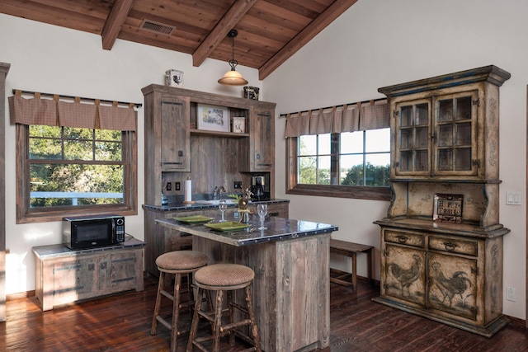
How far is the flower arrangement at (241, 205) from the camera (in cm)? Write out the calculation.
Endpoints: (234, 194), (246, 223)
True span: about 25.1 cm
Span in pixels = sqrt((246 - 234)^2 + (223 - 194)^2) = 31 px
Focal length: about 370 px
Depth = focal length * true span / span in pixels = 370 * 25.1 / 31 = 299.6 cm
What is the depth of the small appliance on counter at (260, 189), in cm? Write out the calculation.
Endpoints: (260, 175), (260, 201)
True span: about 38.6 cm
Span in pixels = 201 - 175 = 26 px
Depth = focal length * true span / span in pixels = 370 * 38.6 / 26 = 549.3 cm
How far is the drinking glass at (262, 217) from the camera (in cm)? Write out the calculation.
Endpoints: (262, 203), (262, 230)
True span: about 19.4 cm
Span in pixels = 230 - 203 = 27 px
Depth = focal length * true span / span in pixels = 370 * 19.4 / 27 = 265.9 cm
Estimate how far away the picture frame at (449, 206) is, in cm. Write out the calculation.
Endpoints: (433, 208), (463, 208)
True span: about 29.3 cm
Span in pixels = 463 - 433 = 30 px
Depth = focal length * true span / span in pixels = 370 * 29.3 / 30 = 361.4 cm
